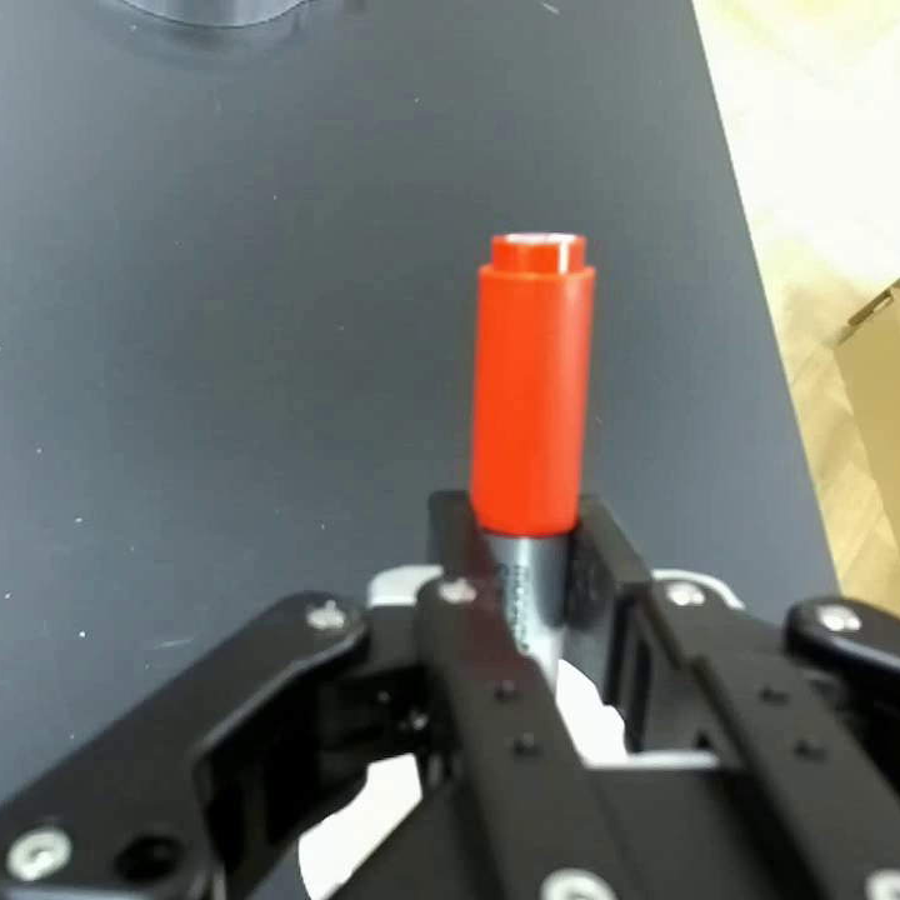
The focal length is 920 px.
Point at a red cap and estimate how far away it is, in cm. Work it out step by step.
Location: (534, 301)
Edge pixels: (525, 535), (538, 233)
Apparent size = sqrt((538 - 525)^2 + (535 - 233)^2) = 302 px
Physical size: about 5.0 cm
Distance from the camera = focal length * physical size / apparent size = 920 * 5.0 / 302 = 15.2 cm
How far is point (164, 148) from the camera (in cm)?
46.1
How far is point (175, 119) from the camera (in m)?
0.472
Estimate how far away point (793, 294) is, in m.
1.696
